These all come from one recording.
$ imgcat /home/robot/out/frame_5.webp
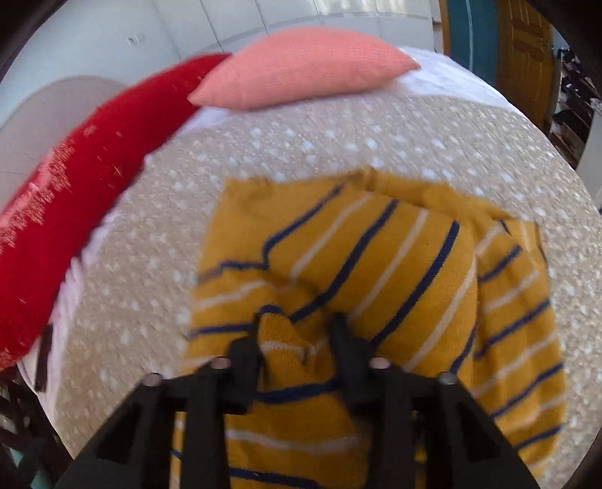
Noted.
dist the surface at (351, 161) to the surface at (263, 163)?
11.5 cm

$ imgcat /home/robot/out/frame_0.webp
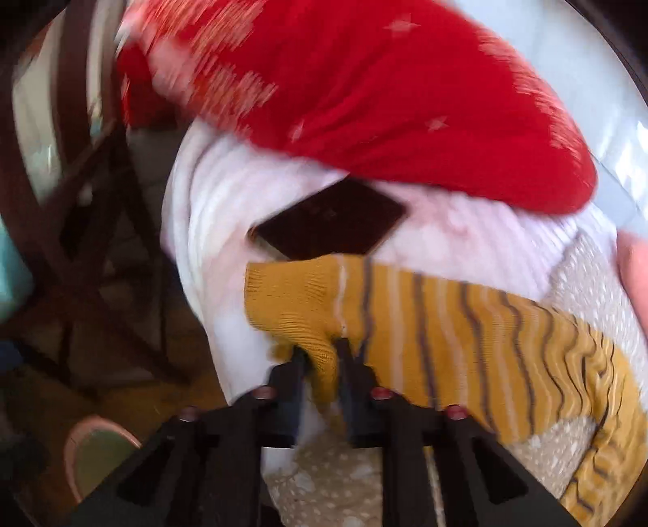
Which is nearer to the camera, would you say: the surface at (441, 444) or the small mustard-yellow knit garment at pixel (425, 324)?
the surface at (441, 444)

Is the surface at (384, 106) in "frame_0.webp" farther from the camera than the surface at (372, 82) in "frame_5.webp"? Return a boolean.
false

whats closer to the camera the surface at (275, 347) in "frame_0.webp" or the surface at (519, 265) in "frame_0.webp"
the surface at (275, 347) in "frame_0.webp"

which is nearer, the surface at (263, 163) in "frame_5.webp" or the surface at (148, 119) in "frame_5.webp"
the surface at (263, 163) in "frame_5.webp"

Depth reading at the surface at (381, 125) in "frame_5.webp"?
27.4 cm

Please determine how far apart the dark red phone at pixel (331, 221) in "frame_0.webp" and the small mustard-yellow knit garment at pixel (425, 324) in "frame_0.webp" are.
9.2 cm

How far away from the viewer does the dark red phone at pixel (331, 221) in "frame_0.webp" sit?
16.9 cm

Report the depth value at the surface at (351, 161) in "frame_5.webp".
24.7 cm

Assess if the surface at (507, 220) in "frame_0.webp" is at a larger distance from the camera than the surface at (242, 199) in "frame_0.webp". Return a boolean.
true

